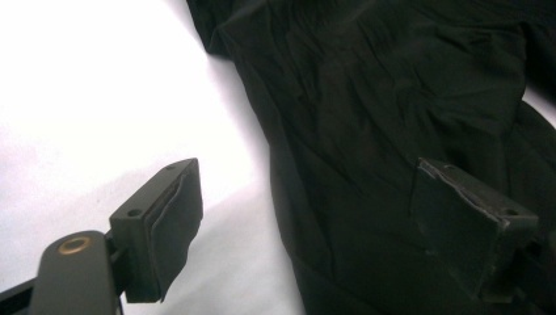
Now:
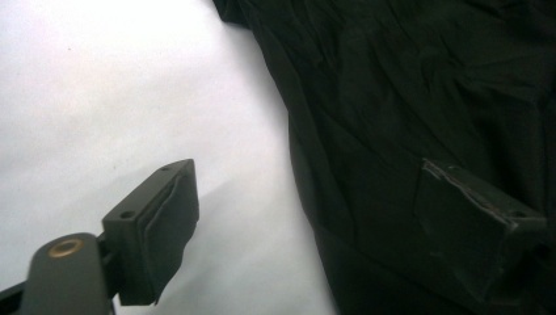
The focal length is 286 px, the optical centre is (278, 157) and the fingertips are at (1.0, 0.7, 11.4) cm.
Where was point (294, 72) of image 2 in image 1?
[274, 107]
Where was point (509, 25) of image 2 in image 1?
[476, 60]
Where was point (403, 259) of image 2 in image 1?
[378, 288]
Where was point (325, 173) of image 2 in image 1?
[303, 205]
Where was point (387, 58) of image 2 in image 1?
[364, 90]
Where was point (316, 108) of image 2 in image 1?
[296, 141]
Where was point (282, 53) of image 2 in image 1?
[262, 88]
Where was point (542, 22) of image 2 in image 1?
[504, 59]
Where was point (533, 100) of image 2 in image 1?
[496, 132]
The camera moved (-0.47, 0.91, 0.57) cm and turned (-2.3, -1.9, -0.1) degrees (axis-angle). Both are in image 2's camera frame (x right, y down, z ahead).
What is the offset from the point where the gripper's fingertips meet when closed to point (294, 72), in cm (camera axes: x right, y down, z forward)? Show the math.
Same point in image 1: (274, 107)
Lens distortion: small
Without the rotation = (274, 107) rotated by (2.3, 1.9, 0.1) degrees = (284, 95)
Disparity in y = 95 - 72 = 23 px
Pixels from centre = 95 - 157 = -62 px
Depth = (focal length · move down - pixels from centre · move ahead) / disparity = (286 · 0.91 - (-62) · 0.57) / 23 = (260.26 - (-35.34)) / 23 = 295.6 / 23 = 12.9 cm
Right of the camera = (x - centre x) · depth / focal length = (294 - 278) · 12.9 / 286 = 0.7 cm
Down from the camera = (y - centre y) · depth / focal length = (72 - 157) · 12.9 / 286 = -3.8 cm
Offset = (right, down, depth) - fingertips = (0.7, -3.8, 12.9) - (1.0, 0.7, 11.4) = (-0.3, -4.5, 1.5) cm
Between the fingers? no
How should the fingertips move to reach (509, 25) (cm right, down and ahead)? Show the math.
Same point in image 1: (476, 60)
Lens distortion: small
Without the rotation = (476, 60) rotated by (2.3, 1.9, 0.1) degrees = (494, 45)
Disparity in y = 45 - 25 = 20 px
Pixels from centre = 45 - 157 = -112 px
Depth = (focal length · move down - pixels from centre · move ahead) / disparity = (286 · 0.91 - (-112) · 0.57) / 20 = (260.26 - (-63.84)) / 20 = 324.1 / 20 = 16.2 cm
Right of the camera ≈ 13.3 cm
Down from the camera ≈ -7.6 cm
Offset = (right, down, depth) - fingertips = (13.3, -7.6, 16.2) - (1.0, 0.7, 11.4) = (12.3, -8.3, 4.8) cm
Between the fingers? no
